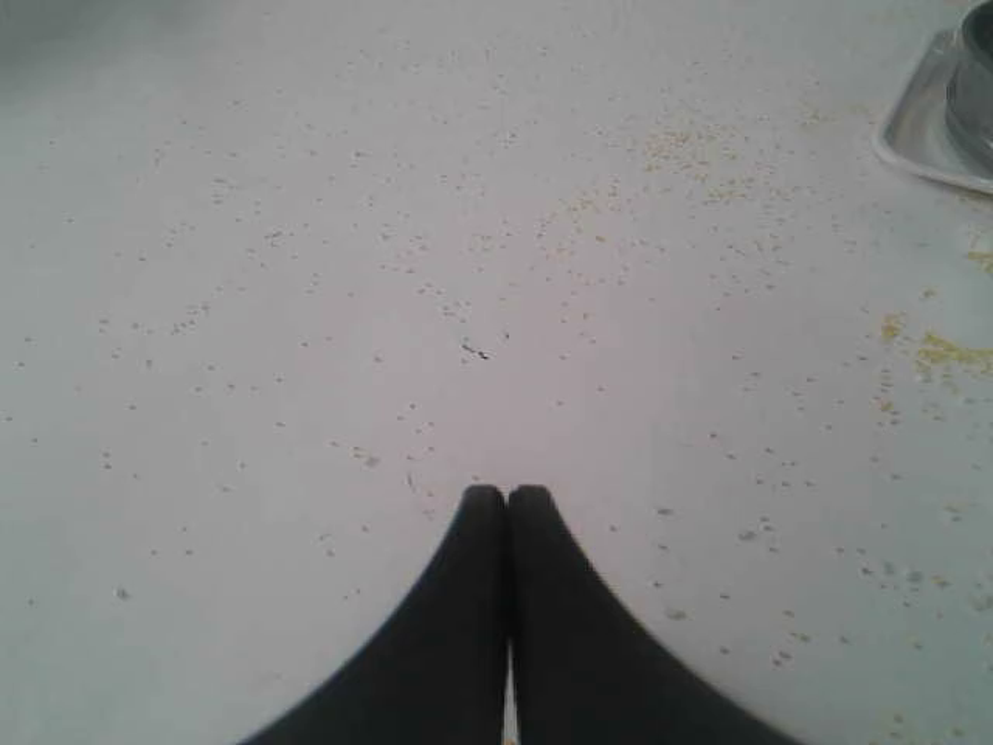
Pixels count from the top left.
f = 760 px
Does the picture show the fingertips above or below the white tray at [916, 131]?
below
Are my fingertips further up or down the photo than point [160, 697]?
up
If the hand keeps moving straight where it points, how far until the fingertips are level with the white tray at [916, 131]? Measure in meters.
around 0.347 meters
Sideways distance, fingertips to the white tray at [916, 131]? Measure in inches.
right 9.3 inches
